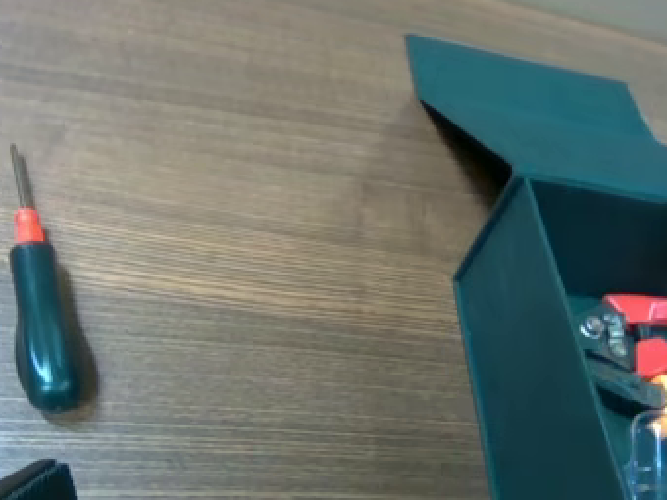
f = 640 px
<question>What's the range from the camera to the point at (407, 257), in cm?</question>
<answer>33.9</answer>
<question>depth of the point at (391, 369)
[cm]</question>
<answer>29.1</answer>
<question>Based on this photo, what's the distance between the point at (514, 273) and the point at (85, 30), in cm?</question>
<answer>30.1</answer>
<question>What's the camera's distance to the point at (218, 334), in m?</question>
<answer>0.284</answer>
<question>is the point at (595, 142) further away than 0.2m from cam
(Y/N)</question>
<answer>Y</answer>
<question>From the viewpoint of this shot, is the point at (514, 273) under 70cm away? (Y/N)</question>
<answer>Y</answer>
